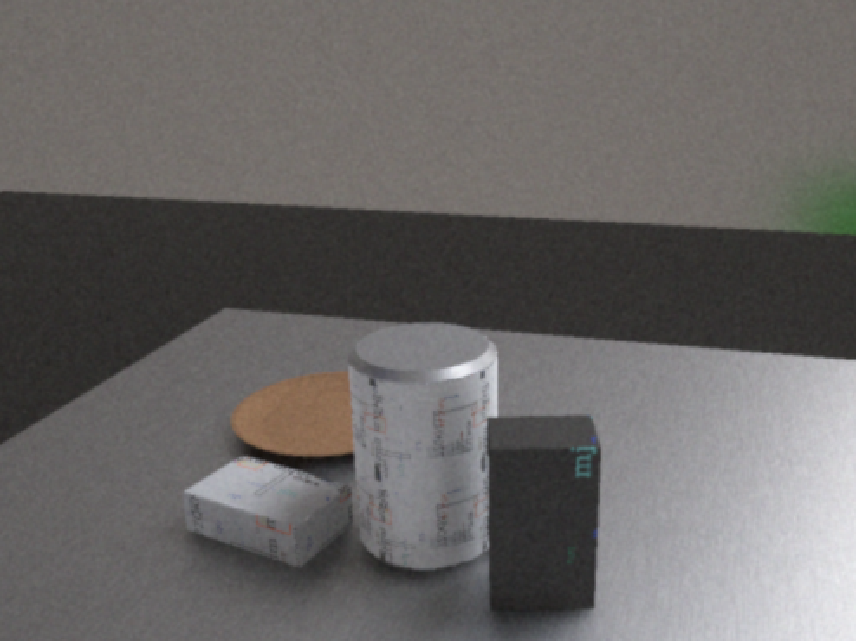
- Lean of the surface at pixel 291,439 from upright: 89 deg
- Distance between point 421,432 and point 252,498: 0.115 m
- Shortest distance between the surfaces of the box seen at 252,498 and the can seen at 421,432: 0.007 m
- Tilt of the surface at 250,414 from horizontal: 25 deg
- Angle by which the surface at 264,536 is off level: 90 deg
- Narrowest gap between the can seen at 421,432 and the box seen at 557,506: 0.009 m
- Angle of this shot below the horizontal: 20 deg
